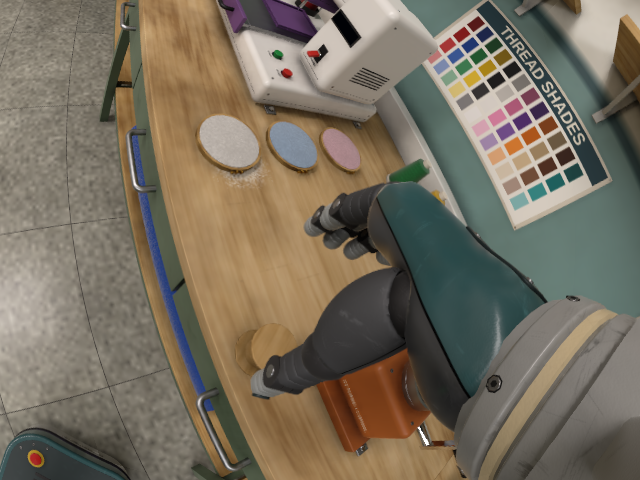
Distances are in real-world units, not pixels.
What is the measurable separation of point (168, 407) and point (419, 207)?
117.0 cm

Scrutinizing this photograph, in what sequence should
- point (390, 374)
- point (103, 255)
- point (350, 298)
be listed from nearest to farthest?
point (350, 298) → point (390, 374) → point (103, 255)

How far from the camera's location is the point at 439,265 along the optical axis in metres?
0.087

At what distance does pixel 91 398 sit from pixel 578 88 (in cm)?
165.8

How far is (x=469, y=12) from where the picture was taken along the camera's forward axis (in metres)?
0.700

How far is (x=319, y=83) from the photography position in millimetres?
613

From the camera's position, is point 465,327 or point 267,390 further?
point 267,390

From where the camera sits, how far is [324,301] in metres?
0.506

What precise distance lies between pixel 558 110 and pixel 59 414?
5.482 ft

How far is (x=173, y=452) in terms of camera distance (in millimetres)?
879

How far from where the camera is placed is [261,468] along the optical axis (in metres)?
0.352

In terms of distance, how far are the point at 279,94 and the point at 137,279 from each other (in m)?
0.875

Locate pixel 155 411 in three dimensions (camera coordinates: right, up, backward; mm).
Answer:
(-566, -590, -910)

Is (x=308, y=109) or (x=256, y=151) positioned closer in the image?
(x=256, y=151)

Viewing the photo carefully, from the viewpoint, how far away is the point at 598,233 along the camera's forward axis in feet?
1.912

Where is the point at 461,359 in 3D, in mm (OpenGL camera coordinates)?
(33, -28, -68)

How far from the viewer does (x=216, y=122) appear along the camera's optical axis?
49.5 centimetres

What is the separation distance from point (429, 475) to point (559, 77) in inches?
37.36

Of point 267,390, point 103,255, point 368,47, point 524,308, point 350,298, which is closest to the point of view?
point 524,308

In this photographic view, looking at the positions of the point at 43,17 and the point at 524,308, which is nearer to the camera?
the point at 524,308

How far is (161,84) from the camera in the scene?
0.461 meters

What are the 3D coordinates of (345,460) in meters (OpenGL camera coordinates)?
(0.038, -0.328, -0.405)

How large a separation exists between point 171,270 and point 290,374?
0.404 m
